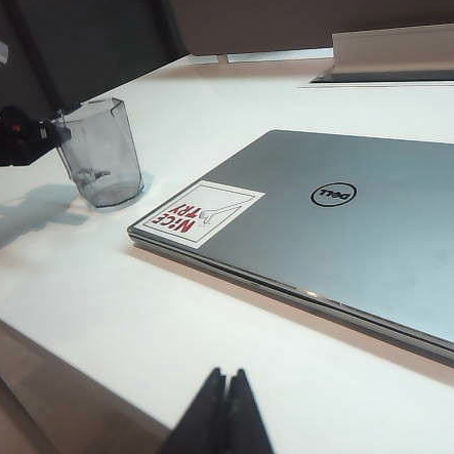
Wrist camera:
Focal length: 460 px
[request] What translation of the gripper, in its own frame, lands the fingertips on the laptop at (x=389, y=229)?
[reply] right: 9.1 cm, then down: 11.3 cm, then forward: 22.5 cm
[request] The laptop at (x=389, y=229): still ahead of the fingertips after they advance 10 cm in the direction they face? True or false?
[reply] true
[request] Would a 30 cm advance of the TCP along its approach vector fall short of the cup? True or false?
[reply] true
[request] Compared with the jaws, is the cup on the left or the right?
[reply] left
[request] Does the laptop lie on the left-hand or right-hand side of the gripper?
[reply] right
